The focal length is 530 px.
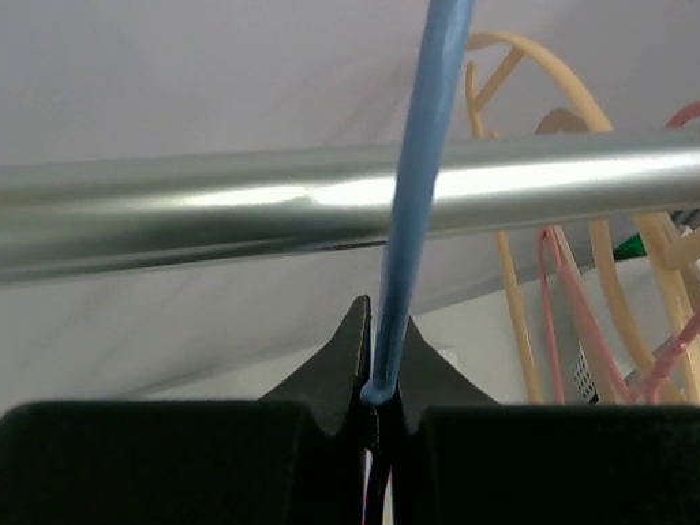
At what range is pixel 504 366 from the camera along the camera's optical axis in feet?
2.19

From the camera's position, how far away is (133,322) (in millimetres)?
503

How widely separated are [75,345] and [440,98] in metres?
0.51

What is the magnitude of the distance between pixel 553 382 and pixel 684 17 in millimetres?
427

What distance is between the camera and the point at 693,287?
7.74 inches

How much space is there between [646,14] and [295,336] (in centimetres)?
49.3

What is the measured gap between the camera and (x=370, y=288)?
2.069ft

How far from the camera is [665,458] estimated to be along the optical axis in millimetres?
31

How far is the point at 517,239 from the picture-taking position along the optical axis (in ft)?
2.27

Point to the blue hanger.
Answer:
(423, 145)

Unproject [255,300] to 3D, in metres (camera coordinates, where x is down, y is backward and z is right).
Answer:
(0.039, -0.556, -0.096)

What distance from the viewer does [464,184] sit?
100mm

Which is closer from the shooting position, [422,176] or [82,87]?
[422,176]

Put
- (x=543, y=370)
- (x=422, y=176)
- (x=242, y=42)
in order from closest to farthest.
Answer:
(x=422, y=176) → (x=242, y=42) → (x=543, y=370)

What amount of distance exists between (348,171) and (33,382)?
528 mm

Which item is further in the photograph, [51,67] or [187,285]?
[187,285]

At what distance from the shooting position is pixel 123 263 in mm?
86

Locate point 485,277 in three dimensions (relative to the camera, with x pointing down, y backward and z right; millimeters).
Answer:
(21, -734, 188)
